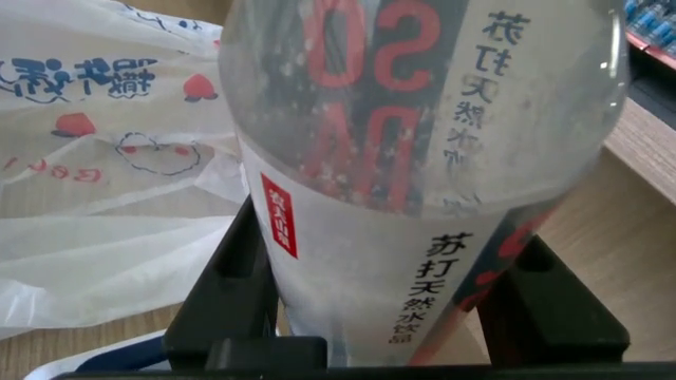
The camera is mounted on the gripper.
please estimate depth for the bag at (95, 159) 27.7 cm
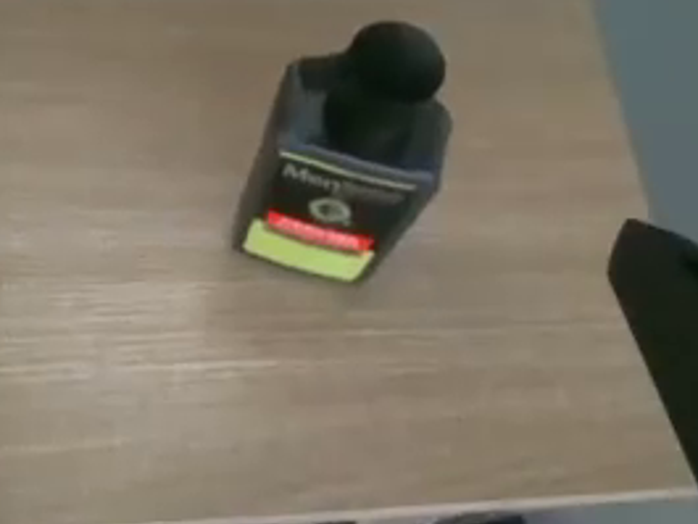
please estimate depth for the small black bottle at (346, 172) 31.3 cm
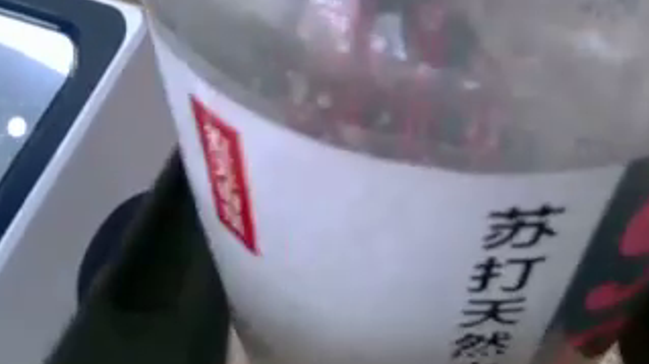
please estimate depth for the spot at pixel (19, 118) 18.0 cm
